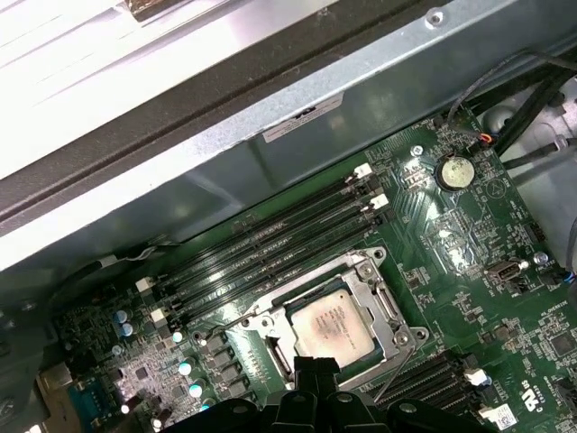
Question: So how far away from us is the cpu cover located at (384, 313) in this picture, in cm? Roughly is fine.
Answer: 22 cm

Question: How much is the distance from point (94, 308) to the cpu cover located at (384, 313), in cm? Roughly is fine.
Answer: 19 cm

Question: Let me check the distance from point (164, 157) to point (523, 312). Use cm. Roughly is fine.
Answer: 23 cm

Question: Point (86, 419) and point (164, 157): which one is nearer to the camera?
Answer: Point (164, 157)

Question: For this image, determine the depth of point (204, 373). Use cm. Roughly is fine.
Answer: 22 cm

Question: Report the depth value at point (523, 312). Use cm. Roughly is fine.
Answer: 22 cm

Question: Determine whether point (416, 263) is located at a distance greater than 15 cm from the camera. Write 1 for yes and 0 for no.
Answer: 1

